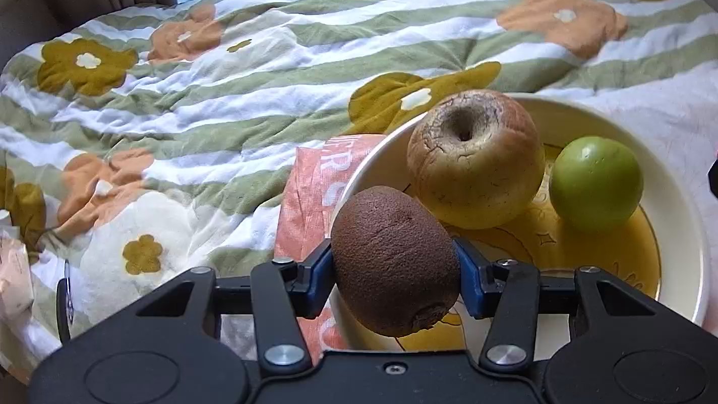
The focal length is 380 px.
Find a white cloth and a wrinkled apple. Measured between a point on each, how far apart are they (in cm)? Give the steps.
White cloth: at (681, 124), depth ≈ 23.3 cm
Wrinkled apple: at (477, 159), depth ≈ 16.5 cm
Offset in the image plane ≈ 19.2 cm
Depth offset = 23.3 - 16.5 = 6.8 cm
Total distance = sqrt(offset in the image plane^2 + depth offset^2) = sqrt(19.2^2 + 6.8^2) = 20.4 cm
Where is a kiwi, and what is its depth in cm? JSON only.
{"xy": [396, 263], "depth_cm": 12.3}
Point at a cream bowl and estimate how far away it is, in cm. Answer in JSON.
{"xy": [681, 215], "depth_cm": 16.1}
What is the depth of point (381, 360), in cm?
6.1
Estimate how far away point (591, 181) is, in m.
0.163
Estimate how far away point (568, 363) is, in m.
0.054
